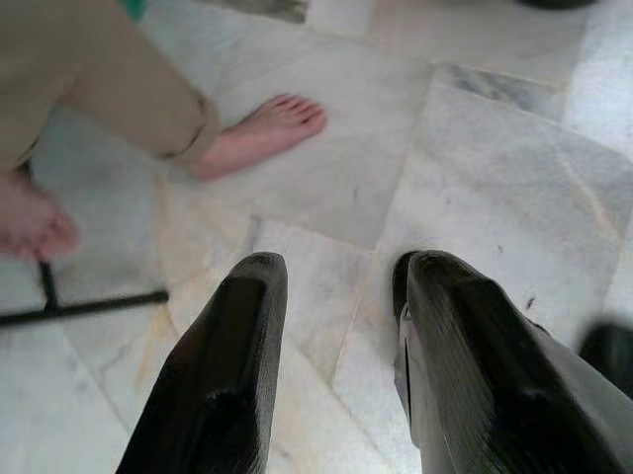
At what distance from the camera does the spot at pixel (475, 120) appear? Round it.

About 61 centimetres

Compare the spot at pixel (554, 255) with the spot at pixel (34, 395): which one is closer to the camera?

The spot at pixel (554, 255)

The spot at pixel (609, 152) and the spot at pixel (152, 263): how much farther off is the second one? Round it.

About 15 centimetres

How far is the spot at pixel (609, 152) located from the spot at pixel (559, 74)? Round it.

About 14 centimetres

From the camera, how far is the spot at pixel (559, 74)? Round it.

About 59 centimetres

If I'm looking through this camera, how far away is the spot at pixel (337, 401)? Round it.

About 60 centimetres

